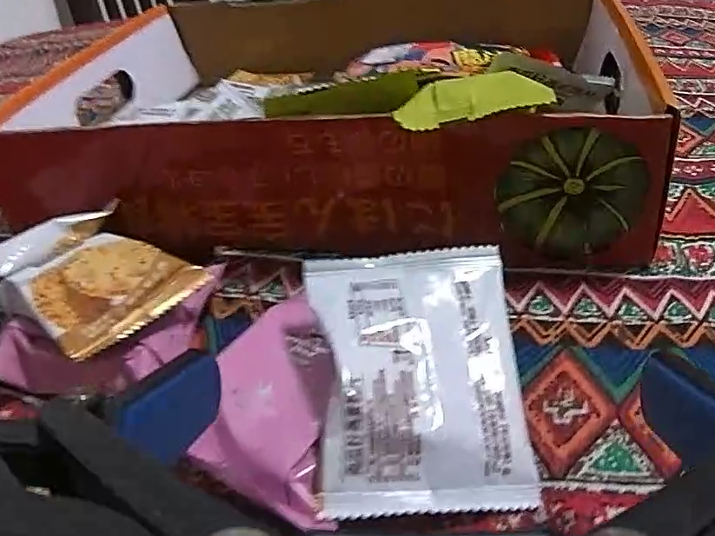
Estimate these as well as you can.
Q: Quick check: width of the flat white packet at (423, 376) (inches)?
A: Around 2.1 in, I'd say.
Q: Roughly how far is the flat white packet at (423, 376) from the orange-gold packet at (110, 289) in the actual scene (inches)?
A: They're about 4.8 in apart.
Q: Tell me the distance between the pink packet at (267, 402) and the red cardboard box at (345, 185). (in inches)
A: Roughly 3.8 in in a straight line.
